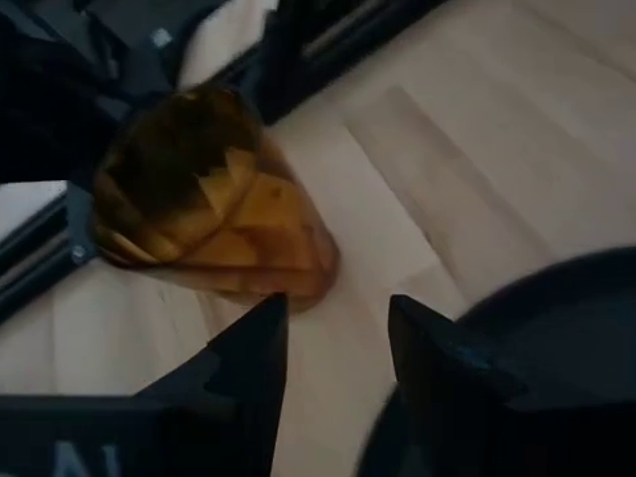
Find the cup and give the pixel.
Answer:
(212, 212)

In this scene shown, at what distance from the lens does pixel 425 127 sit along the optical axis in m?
0.259

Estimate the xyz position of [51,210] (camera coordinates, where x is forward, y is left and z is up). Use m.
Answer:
(0.360, 0.229, 0.024)

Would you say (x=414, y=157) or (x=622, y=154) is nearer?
(x=622, y=154)

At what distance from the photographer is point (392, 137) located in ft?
0.874

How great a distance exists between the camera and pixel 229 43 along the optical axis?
0.380m

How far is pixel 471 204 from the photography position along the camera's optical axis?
227 millimetres

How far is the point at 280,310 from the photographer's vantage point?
93 mm

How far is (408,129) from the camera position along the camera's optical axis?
0.866 ft

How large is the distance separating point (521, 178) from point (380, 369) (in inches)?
4.75

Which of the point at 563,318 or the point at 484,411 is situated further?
the point at 563,318

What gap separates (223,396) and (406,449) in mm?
136

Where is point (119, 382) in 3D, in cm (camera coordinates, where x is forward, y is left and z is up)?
(27.4, 12.9, -9.4)

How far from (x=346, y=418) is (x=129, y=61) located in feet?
1.229

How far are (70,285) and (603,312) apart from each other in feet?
1.154

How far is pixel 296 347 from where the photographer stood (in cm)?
23.4

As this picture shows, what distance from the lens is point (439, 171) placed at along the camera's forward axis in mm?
243

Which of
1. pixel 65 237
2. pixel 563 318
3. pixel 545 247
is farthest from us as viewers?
pixel 65 237
